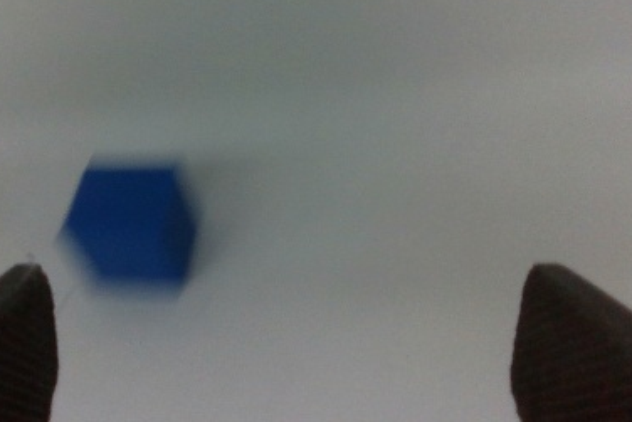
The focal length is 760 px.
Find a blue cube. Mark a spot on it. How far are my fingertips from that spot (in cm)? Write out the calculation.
Where the fingertips would meet: pixel (281, 328), depth ≈ 11.9 cm
Blue cube: pixel (131, 229), depth ≈ 36.0 cm
Ahead = object depth - fingertip depth = 36.0 - 11.9 = 24.1 cm
Right of the fingertips ≈ -5.6 cm
Down from the fingertips ≈ 1.8 cm
Total distance = √(ahead² + right² + down²) = √(24.1² + (-5.6)² + 1.8²) = 24.8 cm
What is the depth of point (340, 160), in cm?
43.3
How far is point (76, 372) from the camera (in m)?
0.36
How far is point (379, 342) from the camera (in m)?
0.35
